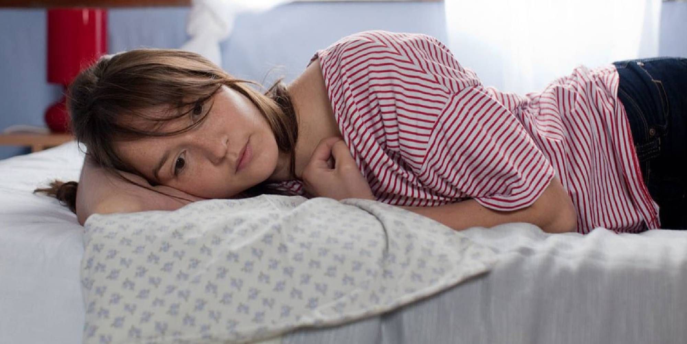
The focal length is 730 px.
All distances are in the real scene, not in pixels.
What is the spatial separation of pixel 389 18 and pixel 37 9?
1.39 m

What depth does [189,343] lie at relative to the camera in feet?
2.50

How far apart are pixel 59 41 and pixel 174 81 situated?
5.52 feet

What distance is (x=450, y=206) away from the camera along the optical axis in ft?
3.58

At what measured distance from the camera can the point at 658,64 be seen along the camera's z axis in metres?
1.35

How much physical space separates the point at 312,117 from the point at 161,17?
1720 millimetres

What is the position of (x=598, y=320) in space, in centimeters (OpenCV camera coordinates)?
(27, 16, 78)

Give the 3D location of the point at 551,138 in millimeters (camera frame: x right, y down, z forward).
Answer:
(347, -56, 1222)

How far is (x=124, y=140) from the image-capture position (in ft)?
3.66

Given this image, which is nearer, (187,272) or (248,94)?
(187,272)

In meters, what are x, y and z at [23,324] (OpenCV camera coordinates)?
(-0.39, 0.19, 0.89)

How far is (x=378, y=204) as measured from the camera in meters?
0.97

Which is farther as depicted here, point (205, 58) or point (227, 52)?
point (227, 52)

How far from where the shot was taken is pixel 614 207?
1.21 m

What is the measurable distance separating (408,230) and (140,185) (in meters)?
0.47

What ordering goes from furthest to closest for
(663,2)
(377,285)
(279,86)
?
(663,2)
(279,86)
(377,285)

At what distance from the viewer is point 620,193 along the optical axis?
1.22 m

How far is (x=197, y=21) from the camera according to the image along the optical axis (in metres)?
2.65

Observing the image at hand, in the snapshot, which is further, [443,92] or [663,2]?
[663,2]

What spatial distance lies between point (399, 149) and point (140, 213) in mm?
395

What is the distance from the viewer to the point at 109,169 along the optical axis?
116 cm

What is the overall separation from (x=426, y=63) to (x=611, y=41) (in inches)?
59.9

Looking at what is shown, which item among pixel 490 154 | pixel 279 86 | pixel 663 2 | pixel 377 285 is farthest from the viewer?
pixel 663 2
